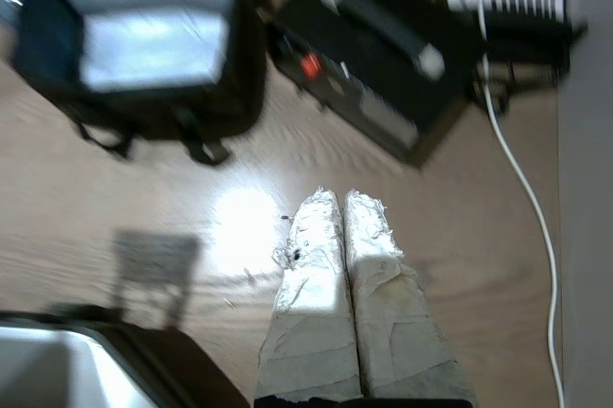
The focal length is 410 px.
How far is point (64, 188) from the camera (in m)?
0.669
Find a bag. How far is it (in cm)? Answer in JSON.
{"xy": [147, 67], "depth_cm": 68.2}
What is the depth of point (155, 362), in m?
0.487
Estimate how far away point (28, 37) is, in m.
0.543
